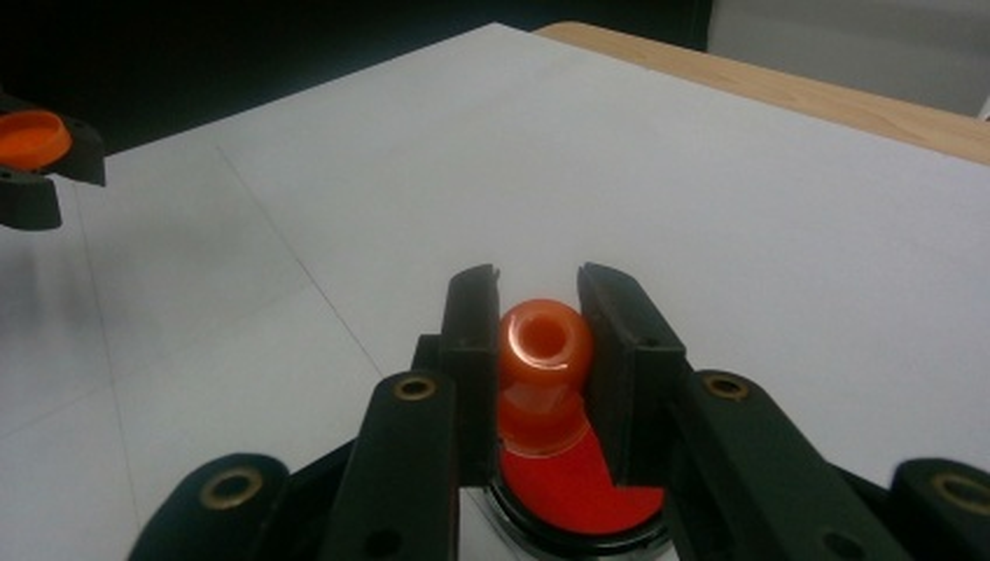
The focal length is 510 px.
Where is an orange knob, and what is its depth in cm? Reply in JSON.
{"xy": [545, 337], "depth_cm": 9.2}
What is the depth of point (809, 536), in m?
0.05
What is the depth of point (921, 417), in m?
0.16
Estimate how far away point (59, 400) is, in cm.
20.9
